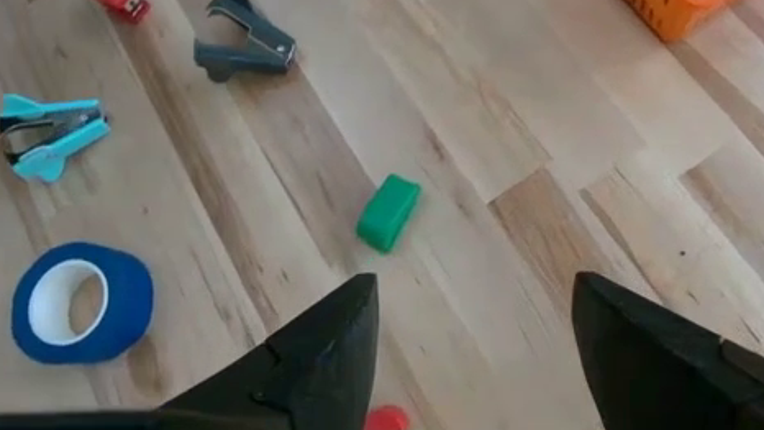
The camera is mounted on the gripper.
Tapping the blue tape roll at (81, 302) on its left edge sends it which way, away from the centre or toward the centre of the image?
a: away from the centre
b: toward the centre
b
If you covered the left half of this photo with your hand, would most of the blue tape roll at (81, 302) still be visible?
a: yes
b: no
b
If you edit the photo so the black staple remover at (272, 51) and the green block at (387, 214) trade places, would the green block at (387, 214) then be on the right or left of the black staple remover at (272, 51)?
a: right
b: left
b
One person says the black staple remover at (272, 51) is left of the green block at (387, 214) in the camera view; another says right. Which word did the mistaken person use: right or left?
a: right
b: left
a
